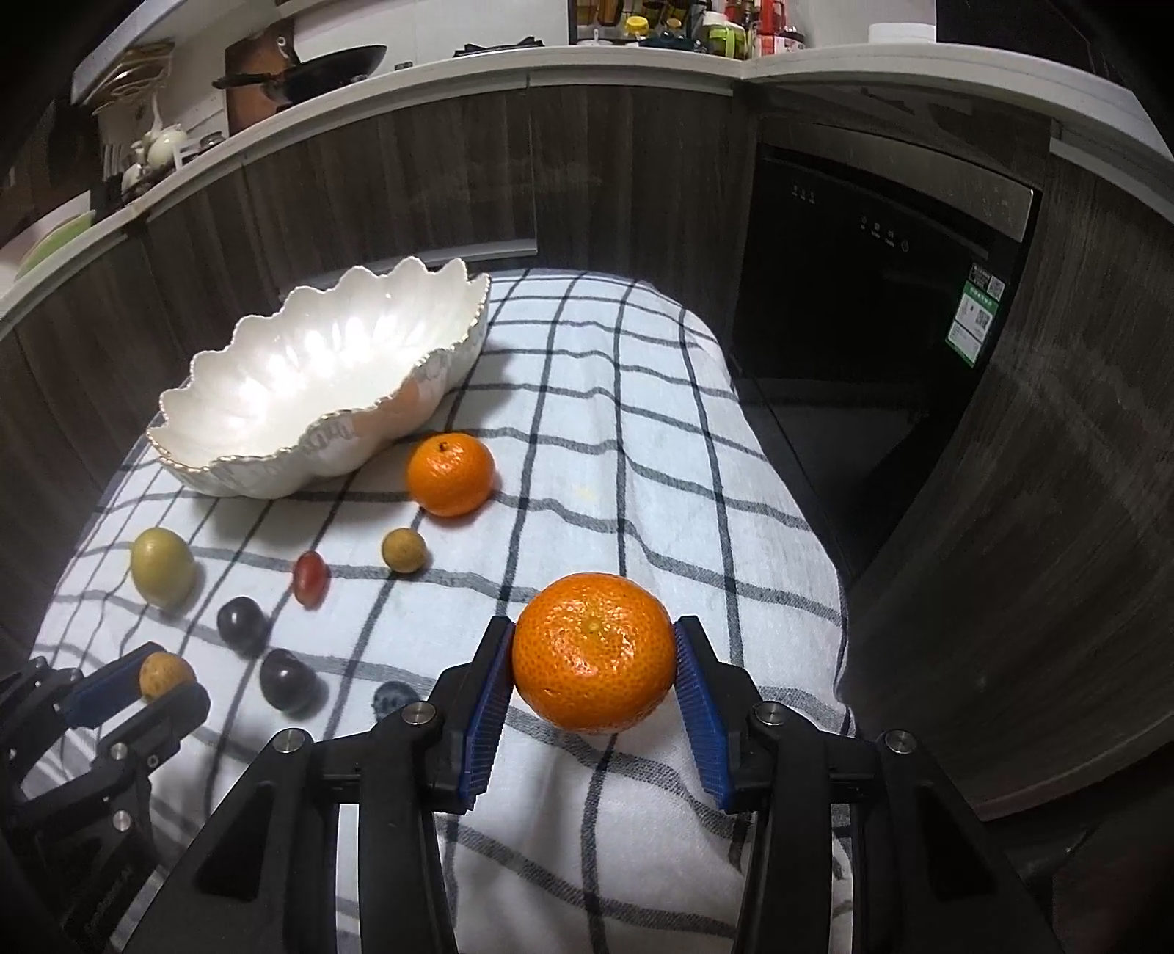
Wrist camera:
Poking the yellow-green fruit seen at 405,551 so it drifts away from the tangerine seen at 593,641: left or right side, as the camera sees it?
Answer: Right
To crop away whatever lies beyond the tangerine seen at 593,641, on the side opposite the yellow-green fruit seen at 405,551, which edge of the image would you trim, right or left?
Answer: Right
